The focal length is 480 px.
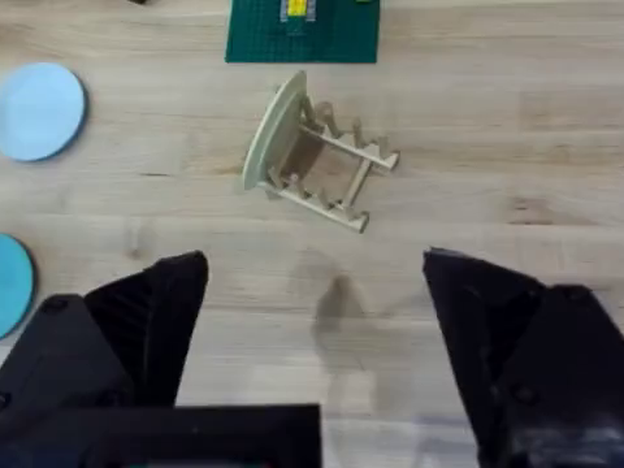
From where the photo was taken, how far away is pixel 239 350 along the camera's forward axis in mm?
450

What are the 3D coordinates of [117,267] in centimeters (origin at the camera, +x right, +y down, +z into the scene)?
(-19.6, 3.3, 48.1)

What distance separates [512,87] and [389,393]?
31.1 cm

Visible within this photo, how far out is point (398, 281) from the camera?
0.440 m

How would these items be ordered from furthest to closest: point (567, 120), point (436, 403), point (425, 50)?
point (425, 50) > point (567, 120) > point (436, 403)

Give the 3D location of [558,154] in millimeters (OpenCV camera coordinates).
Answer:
(228, -74, 440)

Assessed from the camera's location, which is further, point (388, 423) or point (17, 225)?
point (17, 225)

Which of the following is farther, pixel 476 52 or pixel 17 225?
pixel 17 225

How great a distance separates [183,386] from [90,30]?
1.337 ft

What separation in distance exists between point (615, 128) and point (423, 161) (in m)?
0.177

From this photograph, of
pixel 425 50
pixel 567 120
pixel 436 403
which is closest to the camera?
pixel 436 403

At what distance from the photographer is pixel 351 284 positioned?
446mm

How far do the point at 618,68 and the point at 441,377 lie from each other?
0.334 meters

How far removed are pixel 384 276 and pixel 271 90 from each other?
0.224 metres

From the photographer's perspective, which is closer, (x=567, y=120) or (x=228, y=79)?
(x=567, y=120)

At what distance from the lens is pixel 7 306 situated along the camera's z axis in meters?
0.484

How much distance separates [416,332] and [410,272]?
0.178 ft

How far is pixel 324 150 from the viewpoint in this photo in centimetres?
47.1

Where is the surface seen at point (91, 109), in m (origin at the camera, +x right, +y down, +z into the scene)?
(-0.241, -0.136, 0.518)

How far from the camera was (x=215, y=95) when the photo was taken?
50.0cm

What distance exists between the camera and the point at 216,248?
0.470 meters

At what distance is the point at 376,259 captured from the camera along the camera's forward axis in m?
0.447

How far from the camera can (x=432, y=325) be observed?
1.408 ft
